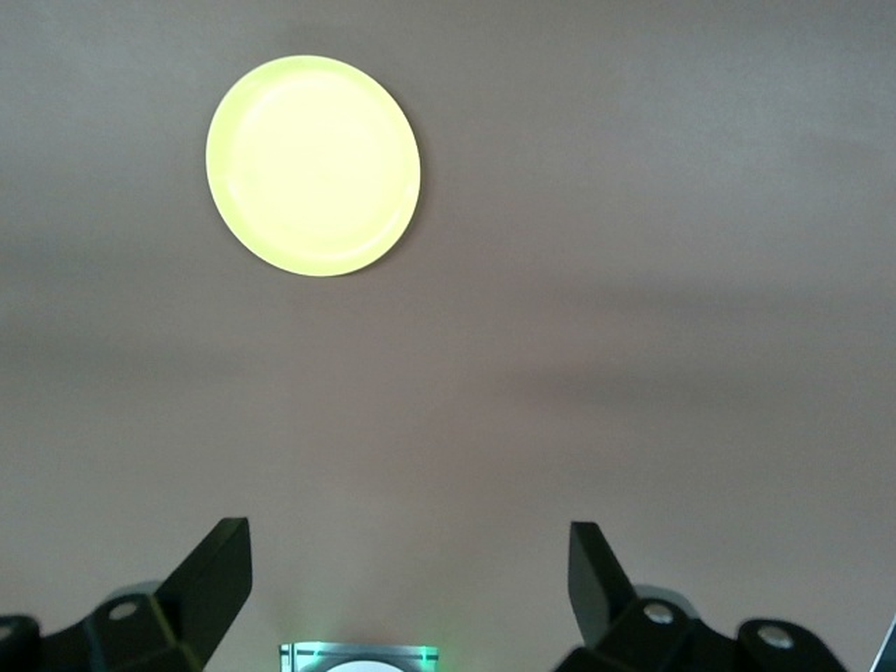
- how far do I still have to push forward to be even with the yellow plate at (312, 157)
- approximately 0.343 m
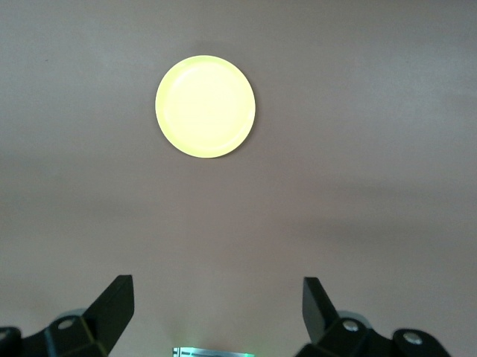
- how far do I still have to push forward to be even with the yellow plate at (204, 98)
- approximately 0.402 m
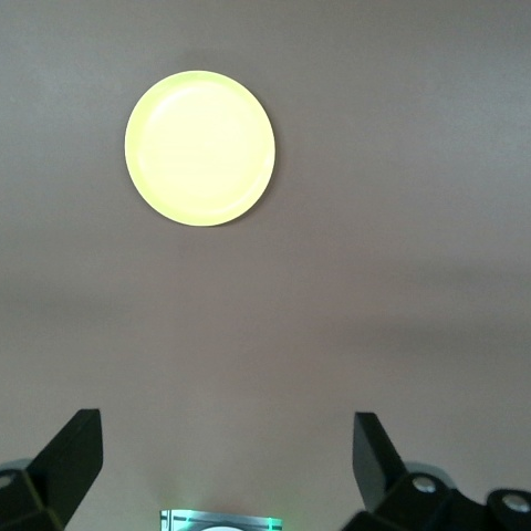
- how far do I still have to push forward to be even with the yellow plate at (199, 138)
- approximately 0.396 m
